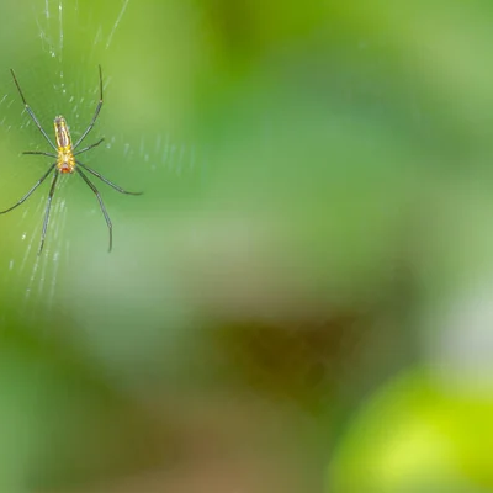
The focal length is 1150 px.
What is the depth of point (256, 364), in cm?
46.3
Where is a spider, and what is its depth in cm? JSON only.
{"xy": [67, 162], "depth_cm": 43.8}
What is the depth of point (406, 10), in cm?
38.9
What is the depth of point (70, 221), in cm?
42.5
